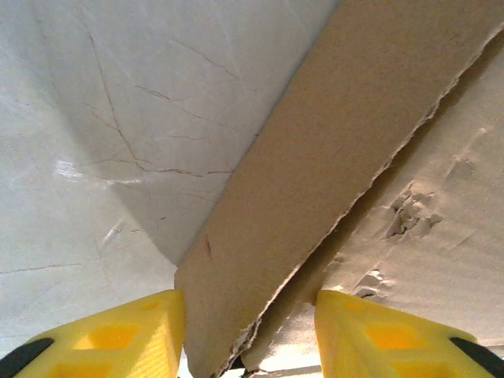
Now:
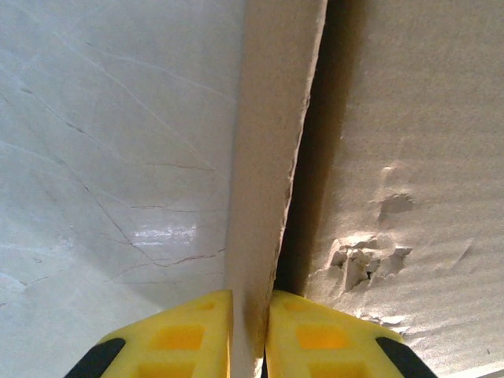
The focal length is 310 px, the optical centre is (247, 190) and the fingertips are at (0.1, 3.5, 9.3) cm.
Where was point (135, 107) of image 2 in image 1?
out of view
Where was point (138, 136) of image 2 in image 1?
[178, 2]
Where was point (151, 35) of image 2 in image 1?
out of view
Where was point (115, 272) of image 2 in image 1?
[88, 158]
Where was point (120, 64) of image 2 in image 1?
out of view
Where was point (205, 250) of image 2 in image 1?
[194, 167]
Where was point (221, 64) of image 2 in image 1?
out of view
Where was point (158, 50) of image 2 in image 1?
out of view
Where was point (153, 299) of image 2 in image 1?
[119, 205]
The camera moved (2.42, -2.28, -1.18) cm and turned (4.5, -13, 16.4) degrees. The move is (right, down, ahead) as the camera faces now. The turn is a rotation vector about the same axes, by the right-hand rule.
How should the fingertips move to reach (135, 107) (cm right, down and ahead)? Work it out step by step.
Same point in image 1: out of view, so can't triangulate
Estimated depth ~ 10.1 cm
Right of the camera = (x - centre x) * depth / focal length = (135 - 247) * 10.1 / 310 = -3.6 cm
Down from the camera = (y - centre y) * depth / focal length = (107 - 190) * 10.1 / 310 = -2.7 cm
Offset = (right, down, depth) - fingertips = (-3.6, -2.7, 10.1) - (0.1, 3.5, 9.3) = (-3.7, -6.2, 0.8) cm
Is that point where the fingertips would close? no
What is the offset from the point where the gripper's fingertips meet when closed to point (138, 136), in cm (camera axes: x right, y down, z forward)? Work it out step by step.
Same point in image 1: (178, 2)
Lens distortion: small
Without the rotation = (178, 2) rotated by (-4.5, 13, -16.4) degrees = (207, 55)
Shift in y = 55 - 136 = -81 px
Pixels from centre = 55 - 190 = -135 px
Depth = (focal length * move down - pixels from centre * move ahead) / shift = (310 * (-2.28) - (-135) * (-1.18)) / (-81) = (-706.8 - 159.3) / (-81) = -866.1 / (-81) = 10.7 cm
Right of the camera = (x - centre x) * depth / focal length = (138 - 247) * 10.7 / 310 = -3.8 cm
Down from the camera = (y - centre y) * depth / focal length = (136 - 190) * 10.7 / 310 = -1.9 cm
Offset = (right, down, depth) - fingertips = (-3.8, -1.9, 10.7) - (0.1, 3.5, 9.3) = (-3.9, -5.4, 1.4) cm
Is that point where the fingertips would close? no
